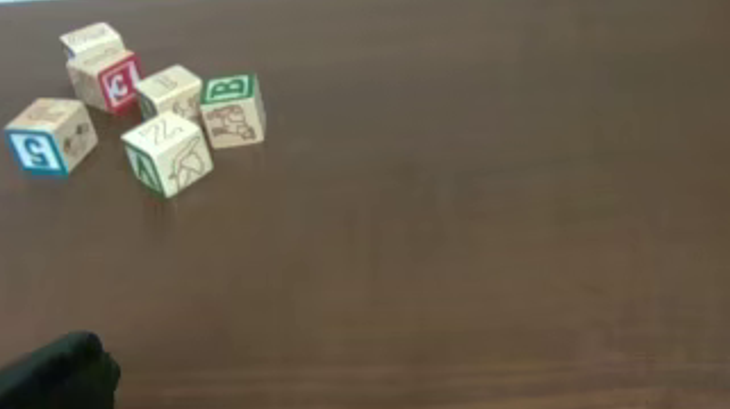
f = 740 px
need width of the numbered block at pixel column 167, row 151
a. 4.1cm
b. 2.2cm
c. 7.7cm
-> a. 4.1cm
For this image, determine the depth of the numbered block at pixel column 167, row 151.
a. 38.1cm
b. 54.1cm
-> a. 38.1cm
